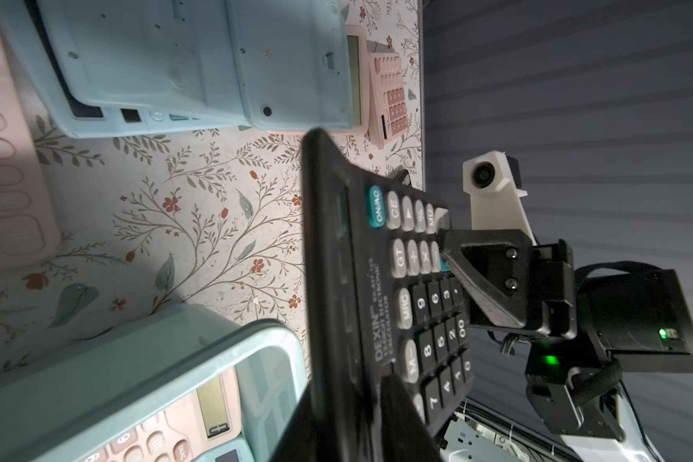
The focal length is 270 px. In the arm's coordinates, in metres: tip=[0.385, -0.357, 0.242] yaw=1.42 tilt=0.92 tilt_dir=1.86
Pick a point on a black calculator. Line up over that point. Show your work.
Black calculator: at (384, 291)
Going straight down, the gripper lands at: (160, 278)
Error right in the picture ≈ 0.018 m
Error up in the picture ≈ 0.029 m, after correcting for the viewing angle (in raw pixels, the point is below the landing spot)
Picture right, in the arm's axes = (cos(yaw), sin(yaw)) = (cos(1.42), sin(1.42)) = (0.150, 0.989)
Picture up, in the arm's axes = (-sin(yaw), cos(yaw)) = (-0.989, 0.150)
Move = error right · picture right + error up · picture up = 0.018 · (0.150, 0.989) + 0.029 · (-0.989, 0.150) = (-0.026, 0.022) m
Target = tip + move = (0.385, -0.357) + (-0.026, 0.022) = (0.359, -0.335) m
Distance to move = √((-0.026)² + 0.022²) = 0.034 m
Lined up before moving (within 0.02 m)? 0.034 ≥ 0.02, so no
